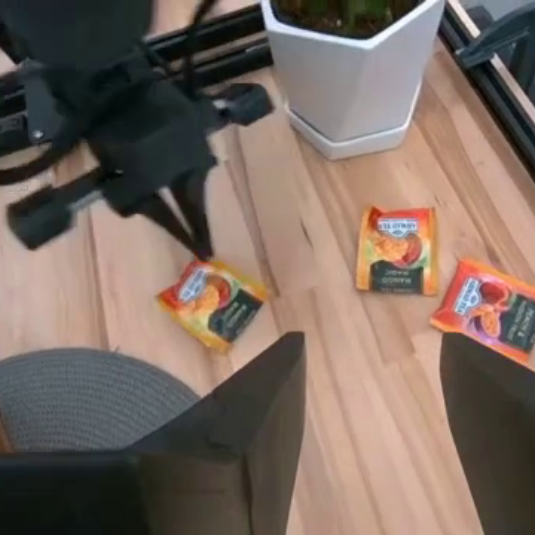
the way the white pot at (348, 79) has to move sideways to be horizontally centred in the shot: left.
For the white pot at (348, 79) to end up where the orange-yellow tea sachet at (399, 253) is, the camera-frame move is 4.3 centimetres right, 12.6 centimetres down and 4.6 centimetres forward.
